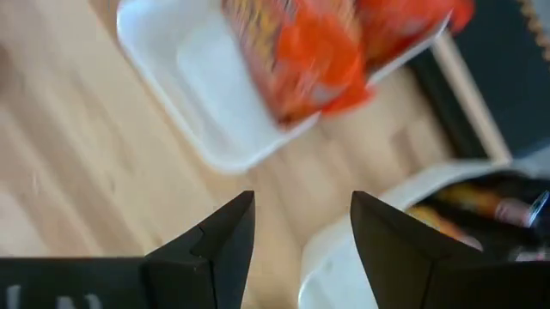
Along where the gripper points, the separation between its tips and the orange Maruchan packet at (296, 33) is 3.4 inches.
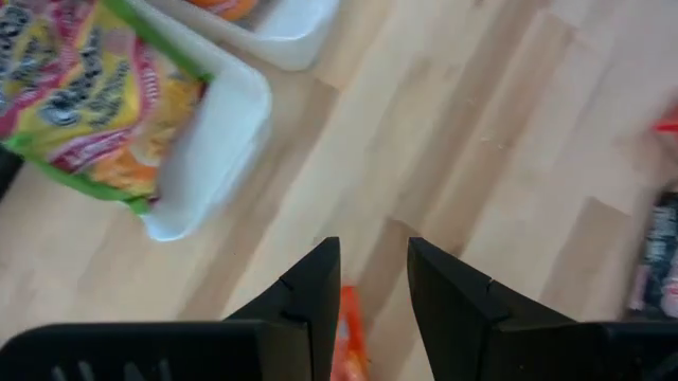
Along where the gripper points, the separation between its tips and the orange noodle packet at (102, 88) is 6.3 inches.
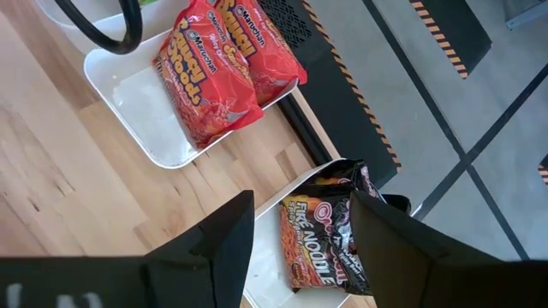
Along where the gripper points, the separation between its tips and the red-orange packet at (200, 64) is 7.9 inches.
